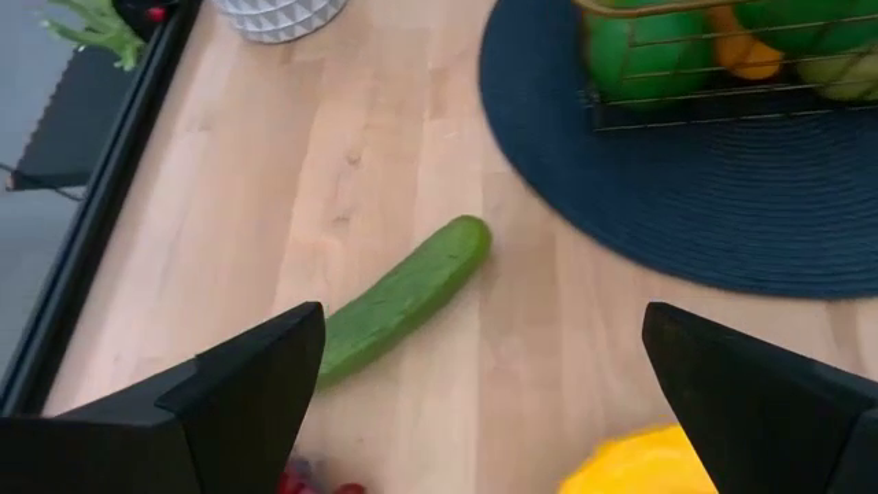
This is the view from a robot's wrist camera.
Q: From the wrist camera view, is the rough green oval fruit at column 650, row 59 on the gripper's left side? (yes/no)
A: No
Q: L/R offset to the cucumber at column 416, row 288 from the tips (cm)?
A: Left: 2.5 centimetres
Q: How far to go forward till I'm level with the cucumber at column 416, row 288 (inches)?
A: 5.2 inches
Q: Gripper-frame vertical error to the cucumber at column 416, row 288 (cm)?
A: Down: 5.0 centimetres
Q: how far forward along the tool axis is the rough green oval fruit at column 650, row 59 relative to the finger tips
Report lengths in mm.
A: 158 millimetres
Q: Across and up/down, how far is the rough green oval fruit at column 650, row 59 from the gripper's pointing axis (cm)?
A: Right: 10.0 centimetres, up: 7.1 centimetres
